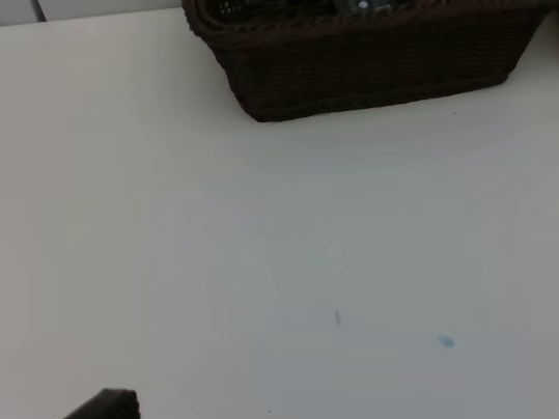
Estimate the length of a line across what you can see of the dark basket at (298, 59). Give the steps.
Actual span ~ 22.6 cm
Edge pixels: (218, 60), (518, 60)
Span in the image = 518 - 218 = 300 px
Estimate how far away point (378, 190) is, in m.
0.443
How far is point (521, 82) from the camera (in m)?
0.517
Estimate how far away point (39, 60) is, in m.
0.536
